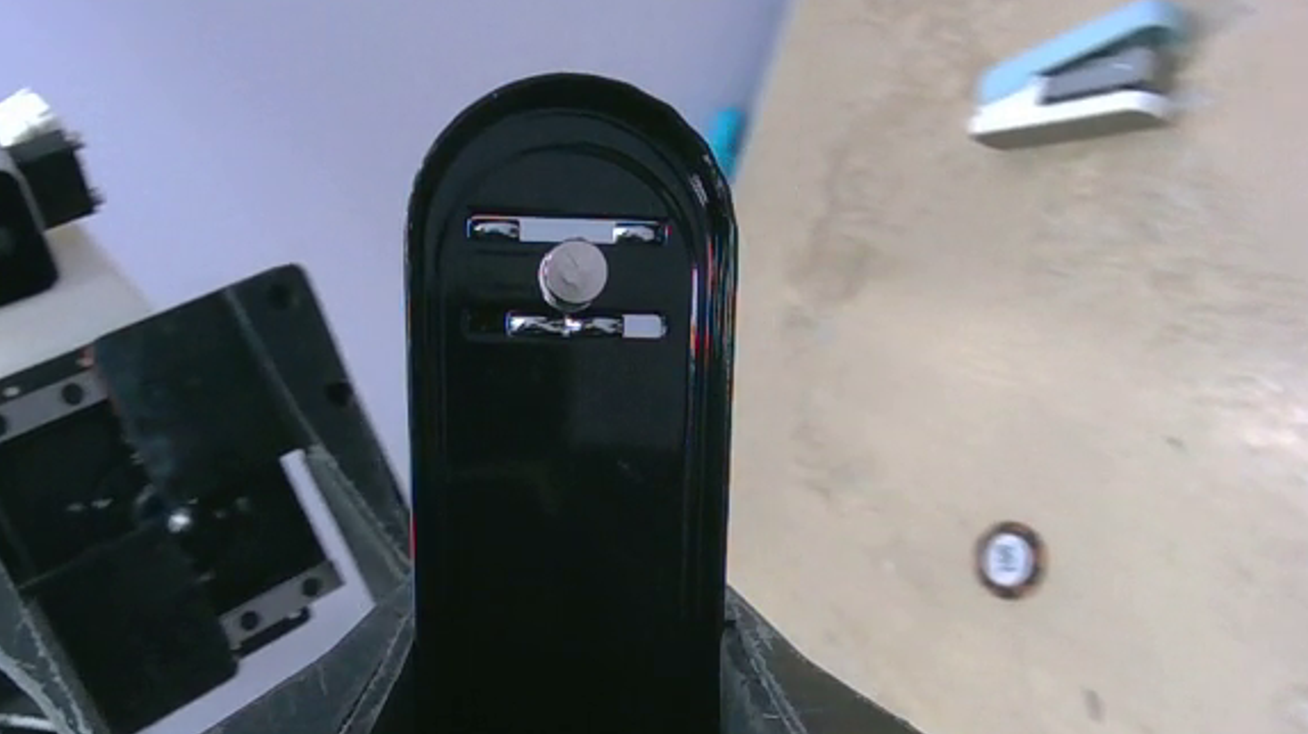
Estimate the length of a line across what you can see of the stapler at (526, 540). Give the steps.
Actual span ≈ 3.5 cm
Edge pixels: (418, 540), (725, 540)
Apparent span = 725 - 418 = 307 px
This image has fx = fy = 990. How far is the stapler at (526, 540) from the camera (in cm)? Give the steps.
Depth = focal length × actual span / apparent span = 990 × 3.5 / 307 = 11.3 cm
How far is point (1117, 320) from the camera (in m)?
0.475
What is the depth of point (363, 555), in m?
0.254
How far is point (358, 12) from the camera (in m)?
0.690
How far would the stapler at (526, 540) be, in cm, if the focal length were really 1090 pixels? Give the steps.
Depth = focal length × actual span / apparent span = 1090 × 3.5 / 307 = 12.4 cm
